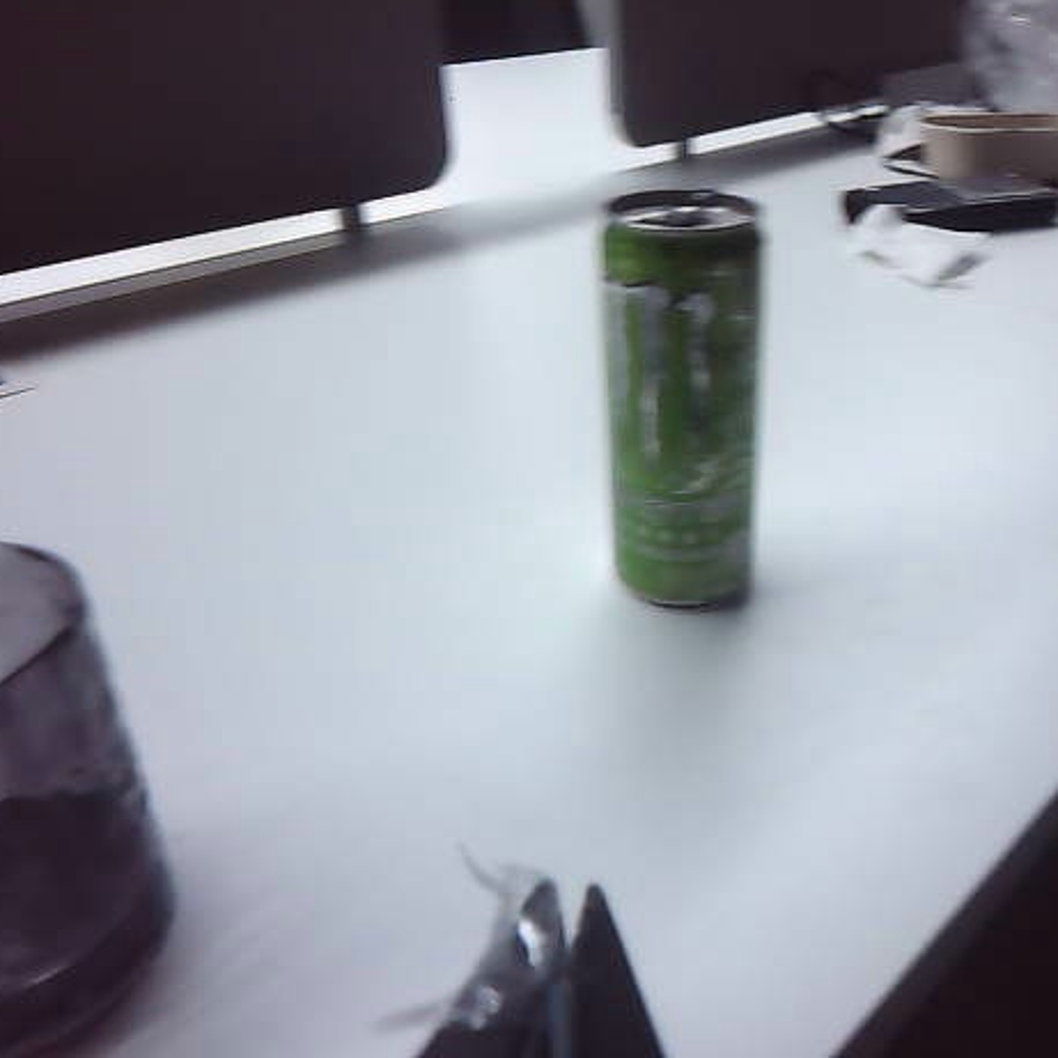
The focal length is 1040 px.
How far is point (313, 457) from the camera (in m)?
0.505
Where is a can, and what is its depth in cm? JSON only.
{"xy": [682, 249], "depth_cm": 32.9}
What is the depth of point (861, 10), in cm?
114.4
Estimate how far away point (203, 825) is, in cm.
30.5
